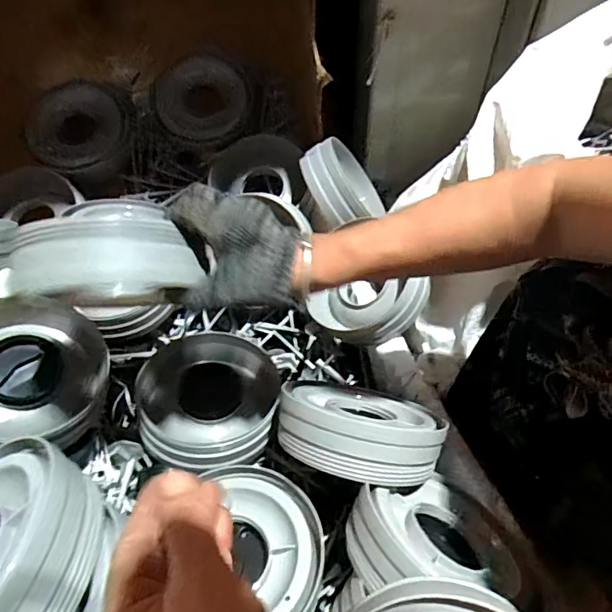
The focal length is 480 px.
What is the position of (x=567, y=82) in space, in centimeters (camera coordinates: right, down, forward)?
(30.6, -26.2, 56.7)

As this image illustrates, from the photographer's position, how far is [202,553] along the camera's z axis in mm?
197

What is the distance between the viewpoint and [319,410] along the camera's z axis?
0.42m

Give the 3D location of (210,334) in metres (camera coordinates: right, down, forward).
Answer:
(-0.117, 0.035, 0.587)

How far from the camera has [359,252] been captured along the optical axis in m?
0.38

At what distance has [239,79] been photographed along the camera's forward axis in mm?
796

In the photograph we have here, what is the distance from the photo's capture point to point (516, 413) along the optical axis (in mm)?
471

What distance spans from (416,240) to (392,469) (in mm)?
192

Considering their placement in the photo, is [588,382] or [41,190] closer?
[588,382]

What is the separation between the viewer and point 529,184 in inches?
13.41

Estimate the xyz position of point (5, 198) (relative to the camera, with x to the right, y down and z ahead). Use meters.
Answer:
(-0.449, -0.160, 0.722)

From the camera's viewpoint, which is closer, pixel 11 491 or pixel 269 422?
pixel 11 491

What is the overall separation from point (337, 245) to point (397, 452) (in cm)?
17.8

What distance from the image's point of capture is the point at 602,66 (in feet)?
1.82

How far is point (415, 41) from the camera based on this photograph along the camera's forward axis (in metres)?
0.92

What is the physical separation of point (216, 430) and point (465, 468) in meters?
0.26

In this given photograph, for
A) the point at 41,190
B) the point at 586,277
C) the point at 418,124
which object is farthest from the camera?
the point at 418,124

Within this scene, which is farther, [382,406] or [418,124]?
[418,124]

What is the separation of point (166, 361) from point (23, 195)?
1.204 feet

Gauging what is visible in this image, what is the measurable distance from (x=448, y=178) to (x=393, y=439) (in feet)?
1.04

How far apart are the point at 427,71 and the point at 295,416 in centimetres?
82.3

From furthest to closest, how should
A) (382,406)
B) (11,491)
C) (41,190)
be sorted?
(41,190) > (382,406) > (11,491)

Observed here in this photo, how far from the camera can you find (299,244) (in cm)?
38.7
